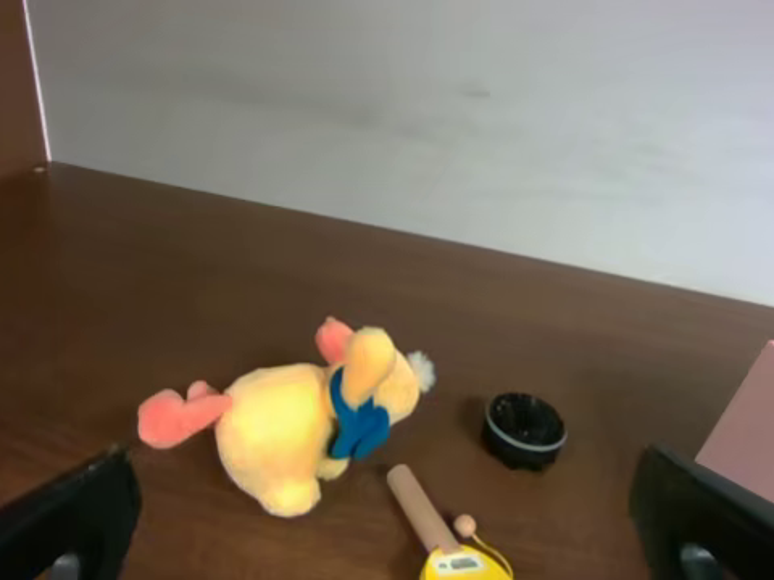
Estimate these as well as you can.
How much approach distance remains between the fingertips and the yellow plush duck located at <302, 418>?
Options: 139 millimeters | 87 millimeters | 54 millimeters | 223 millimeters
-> 139 millimeters
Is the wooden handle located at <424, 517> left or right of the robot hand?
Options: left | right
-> right
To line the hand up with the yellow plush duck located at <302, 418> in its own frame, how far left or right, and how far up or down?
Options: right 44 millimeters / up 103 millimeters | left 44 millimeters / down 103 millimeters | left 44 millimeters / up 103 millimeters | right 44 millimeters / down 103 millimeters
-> left 44 millimeters / down 103 millimeters
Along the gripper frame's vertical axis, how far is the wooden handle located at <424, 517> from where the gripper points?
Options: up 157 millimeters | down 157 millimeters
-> down 157 millimeters
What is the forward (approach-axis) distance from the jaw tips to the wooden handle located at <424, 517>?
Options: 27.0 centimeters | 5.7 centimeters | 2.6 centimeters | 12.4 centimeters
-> 12.4 centimeters
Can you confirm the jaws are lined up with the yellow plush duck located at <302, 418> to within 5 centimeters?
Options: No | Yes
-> No
